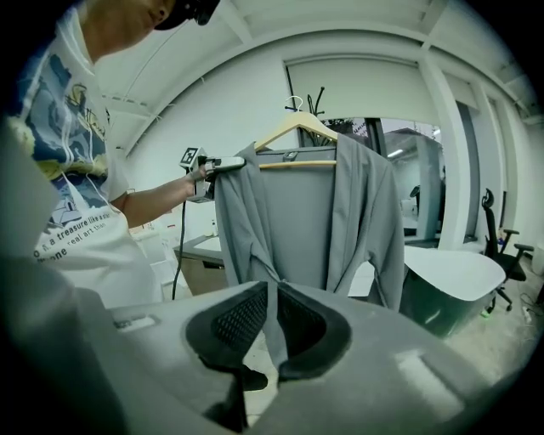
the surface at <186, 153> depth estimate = 0.301 metres
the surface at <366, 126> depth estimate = 0.895 metres
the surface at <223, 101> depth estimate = 1.024 metres
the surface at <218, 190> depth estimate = 0.329 metres
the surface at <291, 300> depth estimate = 0.079 metres
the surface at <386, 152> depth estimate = 0.845 metres
